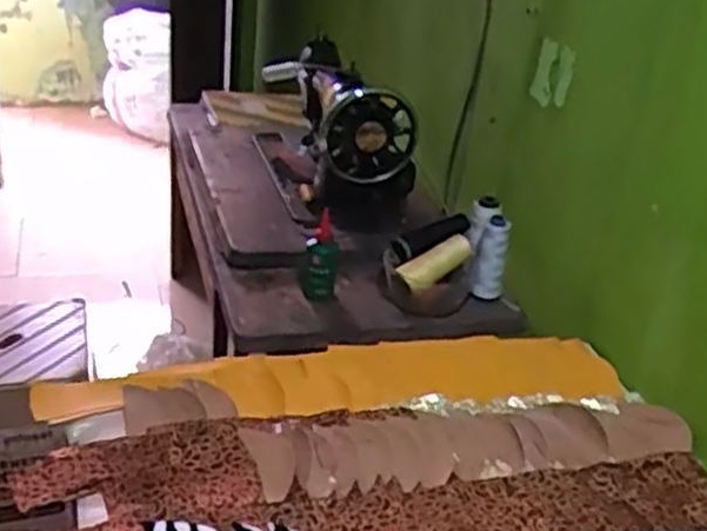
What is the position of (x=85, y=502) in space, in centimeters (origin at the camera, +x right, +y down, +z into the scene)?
(-24.2, 21.3, 76.7)

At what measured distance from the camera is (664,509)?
2.677 feet

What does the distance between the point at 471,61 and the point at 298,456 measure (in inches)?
33.90

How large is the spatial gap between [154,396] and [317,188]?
0.560m

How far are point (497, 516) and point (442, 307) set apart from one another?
40.5cm

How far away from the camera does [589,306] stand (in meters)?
1.123

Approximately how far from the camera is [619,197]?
1.035 m

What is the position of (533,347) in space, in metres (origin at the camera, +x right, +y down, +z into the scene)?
(0.214, 0.098, 1.009)

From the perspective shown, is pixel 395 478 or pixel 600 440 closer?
pixel 395 478

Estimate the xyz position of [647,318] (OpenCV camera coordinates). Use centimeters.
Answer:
(34.6, 6.2, 100.1)

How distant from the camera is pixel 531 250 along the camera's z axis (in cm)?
128.8

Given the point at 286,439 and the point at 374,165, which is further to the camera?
the point at 374,165

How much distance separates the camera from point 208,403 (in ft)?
2.890

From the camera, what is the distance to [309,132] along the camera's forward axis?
1538 mm

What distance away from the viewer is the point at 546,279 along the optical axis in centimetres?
125.5

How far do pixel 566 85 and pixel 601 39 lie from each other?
86mm

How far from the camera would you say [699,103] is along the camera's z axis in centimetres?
89.5

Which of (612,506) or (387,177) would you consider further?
(387,177)

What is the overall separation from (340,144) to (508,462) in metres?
0.562

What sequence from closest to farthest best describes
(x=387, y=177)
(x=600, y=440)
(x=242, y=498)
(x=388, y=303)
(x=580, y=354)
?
(x=242, y=498), (x=600, y=440), (x=580, y=354), (x=388, y=303), (x=387, y=177)

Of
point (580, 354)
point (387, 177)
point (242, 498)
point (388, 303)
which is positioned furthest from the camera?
point (387, 177)

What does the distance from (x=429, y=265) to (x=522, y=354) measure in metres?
0.195

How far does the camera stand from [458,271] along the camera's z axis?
113.7 centimetres
